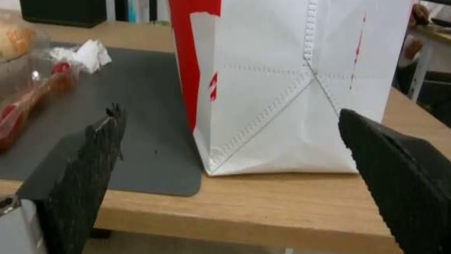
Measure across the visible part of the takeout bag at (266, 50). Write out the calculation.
Real size ≈ 24.7 cm
Endpoints: (177, 50), (399, 50)
Size in the image = 399 - 177 = 222 px
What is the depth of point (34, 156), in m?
0.30
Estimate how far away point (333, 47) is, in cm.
26.3
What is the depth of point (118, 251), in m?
1.11
